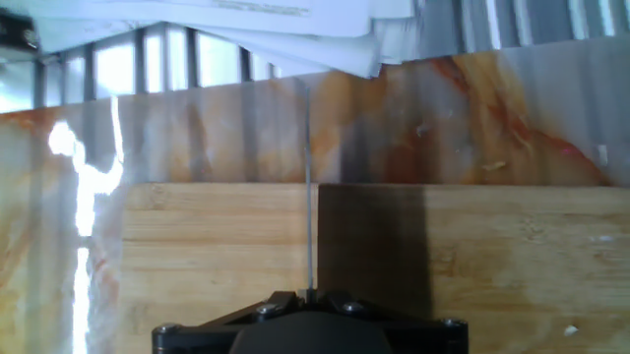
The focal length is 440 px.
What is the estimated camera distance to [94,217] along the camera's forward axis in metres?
0.317

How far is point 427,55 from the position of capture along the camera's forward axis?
32.0cm

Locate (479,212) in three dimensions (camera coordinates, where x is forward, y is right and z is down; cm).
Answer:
(28.4, 10.3, 2.6)

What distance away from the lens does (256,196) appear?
29.6 cm

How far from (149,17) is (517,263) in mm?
307

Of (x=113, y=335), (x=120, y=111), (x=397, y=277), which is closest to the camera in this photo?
(x=397, y=277)

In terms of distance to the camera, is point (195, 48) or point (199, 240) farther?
point (195, 48)

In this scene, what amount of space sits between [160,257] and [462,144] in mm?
217

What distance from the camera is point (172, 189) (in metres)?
0.300

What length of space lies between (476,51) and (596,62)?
81 mm

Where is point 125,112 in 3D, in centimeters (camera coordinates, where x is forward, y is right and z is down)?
(32.7, -14.1, -4.4)

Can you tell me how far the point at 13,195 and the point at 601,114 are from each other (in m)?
0.419

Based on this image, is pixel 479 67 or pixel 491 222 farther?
pixel 479 67

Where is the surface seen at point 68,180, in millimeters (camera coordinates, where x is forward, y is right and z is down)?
(322, -180, 5)

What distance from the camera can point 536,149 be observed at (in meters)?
0.304

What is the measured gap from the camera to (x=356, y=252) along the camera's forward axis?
0.939 ft

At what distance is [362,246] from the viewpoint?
0.286m

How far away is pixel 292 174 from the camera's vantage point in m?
0.312

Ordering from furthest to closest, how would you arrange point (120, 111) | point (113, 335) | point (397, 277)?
point (120, 111) > point (113, 335) > point (397, 277)

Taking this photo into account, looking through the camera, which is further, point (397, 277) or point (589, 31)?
point (589, 31)

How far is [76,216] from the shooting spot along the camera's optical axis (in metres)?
0.317

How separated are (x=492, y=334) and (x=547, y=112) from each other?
6.05 inches

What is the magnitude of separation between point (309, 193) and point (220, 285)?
83 millimetres
